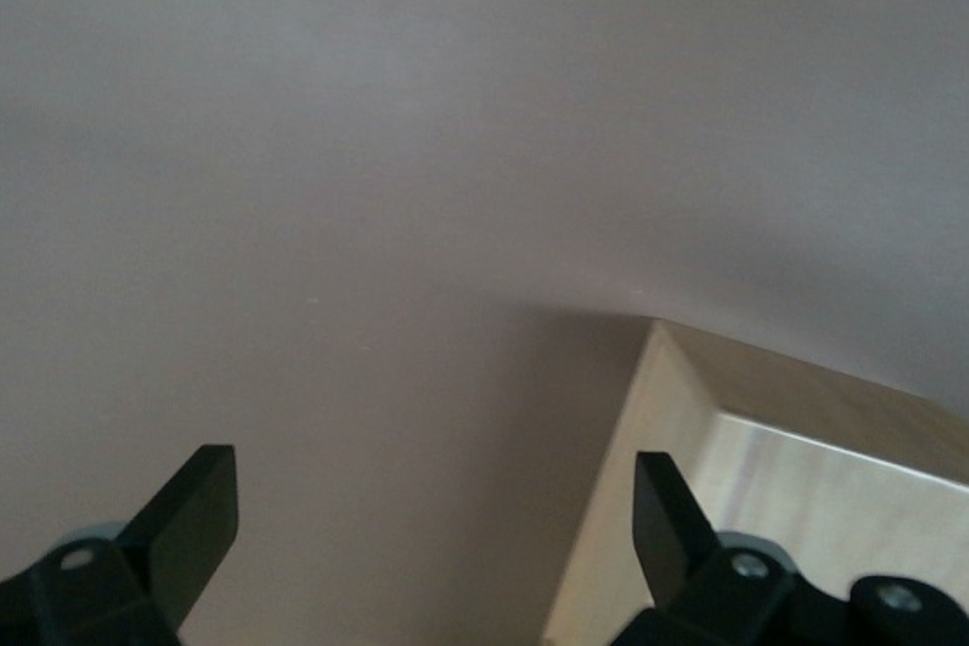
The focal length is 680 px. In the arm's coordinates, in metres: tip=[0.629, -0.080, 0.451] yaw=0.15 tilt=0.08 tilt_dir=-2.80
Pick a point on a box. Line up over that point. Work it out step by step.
Box: pixel (823, 508)
Spot straight below the gripper: (506, 249)
Offset right in the picture: about 0.199 m
Offset up in the picture: about -0.135 m
Picture right, in the arm's axes = (cos(yaw), sin(yaw)) = (cos(0.15), sin(0.15)) = (0.989, 0.149)
Picture up, in the arm's axes = (-sin(yaw), cos(yaw)) = (-0.149, 0.989)
Move = offset right * picture right + offset up * picture up = 0.199 * (0.989, 0.149) + (-0.135) * (-0.149, 0.989) = (0.217, -0.104) m
Target = tip + move = (0.629, -0.080) + (0.217, -0.104) = (0.846, -0.184) m
Length of the move = sqrt(0.217^2 + (-0.104)^2) = 0.241 m
Lined up to begin with (within 0.02 m)? 0.241 >= 0.02, so no
